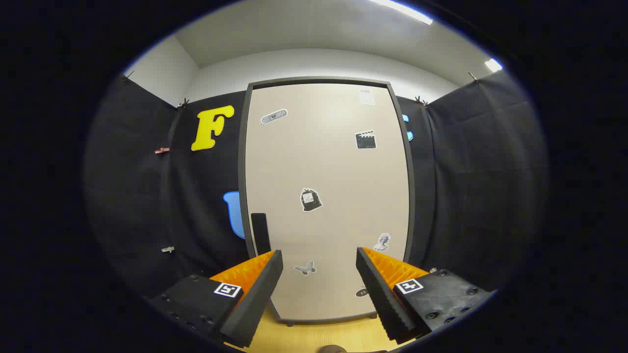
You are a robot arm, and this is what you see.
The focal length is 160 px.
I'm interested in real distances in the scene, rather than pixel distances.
Straight-line distance, the point at (431, 161) to the point at (257, 214): 90.3 centimetres.
The vector from the point at (382, 273) to the point at (197, 174) has a length of 54.8 centimetres.
The straight-line distance between the point at (454, 211) and the point at (204, 221) is 115.5 centimetres.
Comparing the point at (431, 161) and the point at (204, 221), the smaller distance from the camera belongs to the point at (204, 221).
